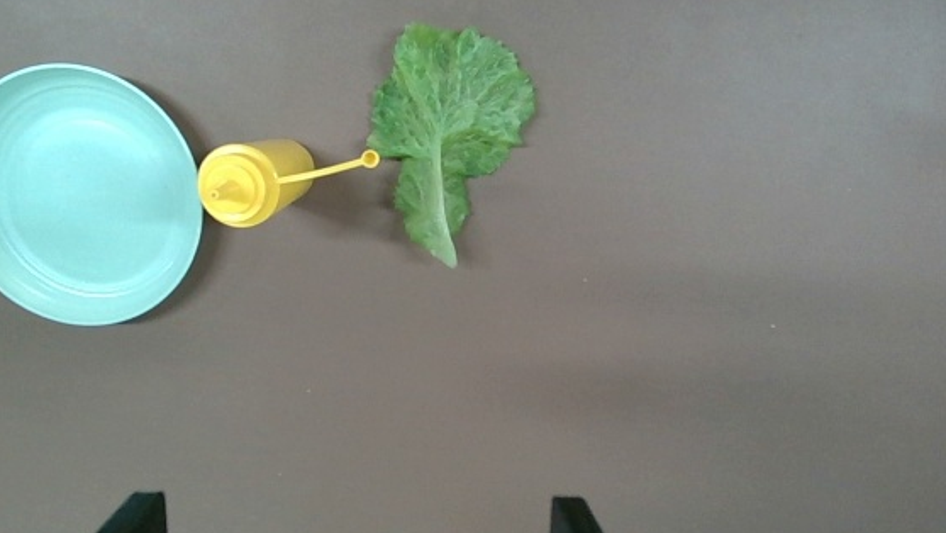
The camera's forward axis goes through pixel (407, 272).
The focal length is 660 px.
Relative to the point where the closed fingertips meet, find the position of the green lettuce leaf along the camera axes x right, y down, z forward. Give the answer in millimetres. (45, -182, 312)
